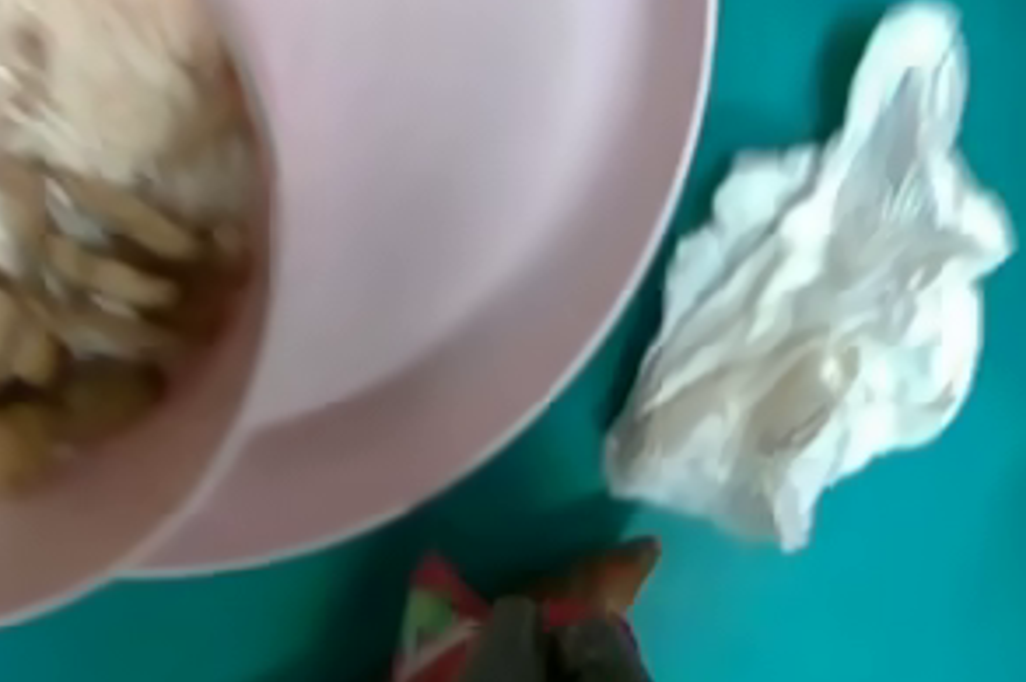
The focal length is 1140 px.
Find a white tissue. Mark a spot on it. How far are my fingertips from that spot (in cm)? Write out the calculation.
Where the fingertips would meet: at (542, 653), depth: about 9.5 cm
White tissue: at (810, 365), depth: about 18.2 cm
Ahead = object depth - fingertip depth = 18.2 - 9.5 = 8.7 cm
Right of the fingertips: about 4.2 cm
Down from the fingertips: about -1.5 cm
Total distance = sqrt(ahead^2 + right^2 + down^2) = sqrt(8.7^2 + 4.2^2 + (-1.5)^2) = 9.8 cm
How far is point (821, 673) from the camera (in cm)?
22.2
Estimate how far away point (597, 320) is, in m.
0.181
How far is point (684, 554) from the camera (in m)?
0.214
